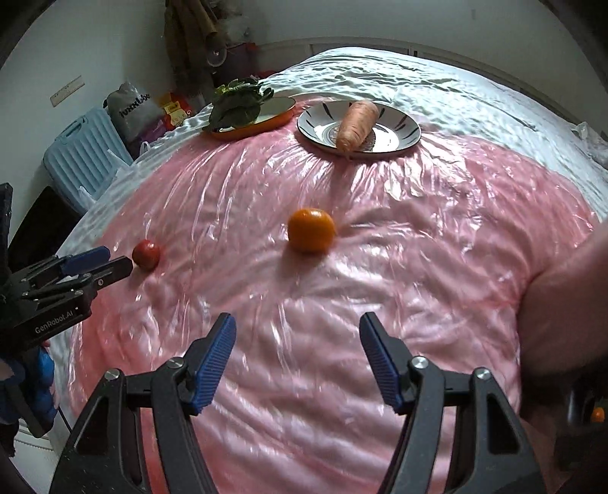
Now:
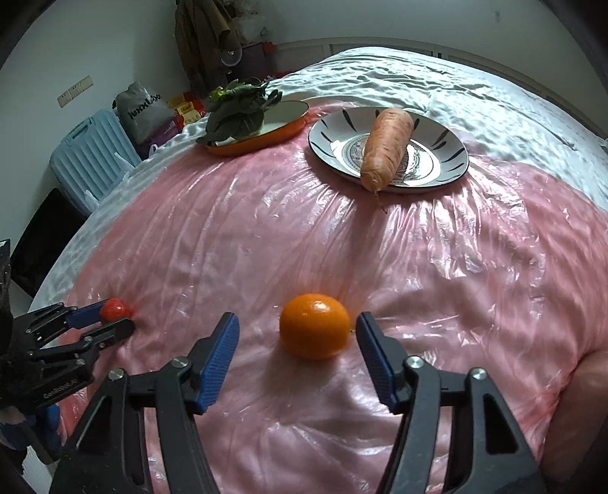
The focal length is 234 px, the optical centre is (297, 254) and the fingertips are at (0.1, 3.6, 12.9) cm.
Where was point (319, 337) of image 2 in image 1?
[314, 230]
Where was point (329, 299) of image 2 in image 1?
[320, 211]
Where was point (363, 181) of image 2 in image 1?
[337, 146]
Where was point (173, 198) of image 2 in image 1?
[191, 168]
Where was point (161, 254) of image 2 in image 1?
[189, 203]
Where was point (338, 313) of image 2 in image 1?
[326, 216]
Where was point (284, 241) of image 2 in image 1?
[285, 186]
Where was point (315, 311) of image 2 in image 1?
[312, 215]
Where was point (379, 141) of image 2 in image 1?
[349, 122]
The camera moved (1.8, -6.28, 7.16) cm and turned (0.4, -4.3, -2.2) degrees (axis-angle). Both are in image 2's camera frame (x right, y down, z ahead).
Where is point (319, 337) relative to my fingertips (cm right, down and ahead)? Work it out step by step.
In image 1: (314, 230)
Lens distortion: small
With the camera's turn undone = (314, 230) rotated by (-0.4, 4.3, 2.2) degrees = (333, 232)
Parallax in y = 232 - 337 = -105 px
Pixels from centre = 232 - 254 = -22 px
Depth = (focal length * move down - pixels from centre * move ahead) / parallax = (234 * (-6.28) - (-22) * 7.16) / (-105) = (-1469.52 - (-157.52)) / (-105) = -1312 / (-105) = 12.5 cm
Right of the camera: about 1.2 cm
Down from the camera: about 4.6 cm
From the fingertips = (right, down, depth) - fingertips = (1.2, 4.6, 12.5) - (0.1, 3.6, 12.9) = (1.1, 1.0, -0.4) cm
Between the fingers? yes
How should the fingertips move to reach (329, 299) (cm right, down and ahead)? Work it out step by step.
In image 1: (320, 211)
Lens distortion: small
With the camera's turn undone = (320, 211) rotated by (-0.4, 4.3, 2.2) degrees = (339, 214)
Parallax in y = 214 - 299 = -85 px
Pixels from centre = 214 - 254 = -40 px
Depth = (focal length * move down - pixels from centre * move ahead) / parallax = (234 * (-6.28) - (-40) * 7.16) / (-85) = (-1469.52 - (-286.4)) / (-85) = -1183.12 / (-85) = 13.9 cm
Right of the camera = (x - centre x) * depth / focal length = (329 - 297) * 13.9 / 234 = 1.9 cm
Down from the camera = (y - centre y) * depth / focal length = (299 - 254) * 13.9 / 234 = 2.7 cm
From the fingertips = (right, down, depth) - fingertips = (1.9, 2.7, 13.9) - (0.1, 3.6, 12.9) = (1.8, -0.9, 1.0) cm
Between the fingers? maybe
